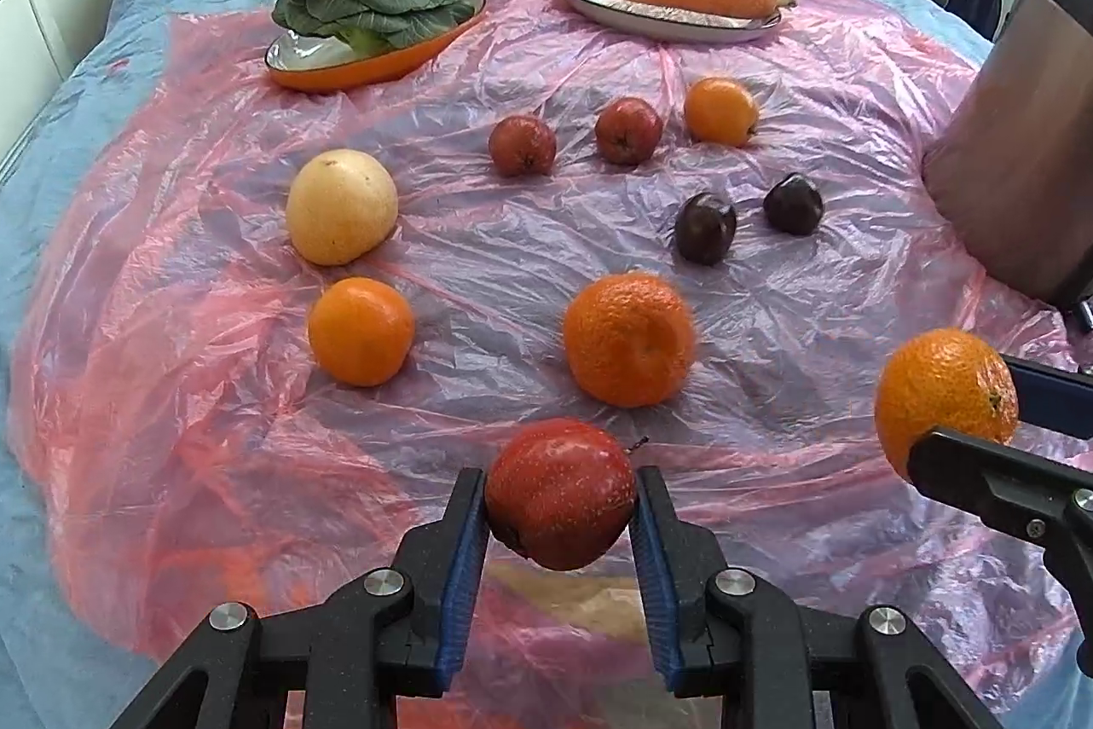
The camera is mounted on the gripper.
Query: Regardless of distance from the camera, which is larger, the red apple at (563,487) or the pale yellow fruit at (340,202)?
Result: pale yellow fruit
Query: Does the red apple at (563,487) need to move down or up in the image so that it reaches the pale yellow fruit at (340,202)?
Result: up
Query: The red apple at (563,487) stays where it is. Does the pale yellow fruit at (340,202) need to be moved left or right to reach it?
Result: right
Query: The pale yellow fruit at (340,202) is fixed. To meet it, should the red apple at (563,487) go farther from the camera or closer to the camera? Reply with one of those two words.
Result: farther
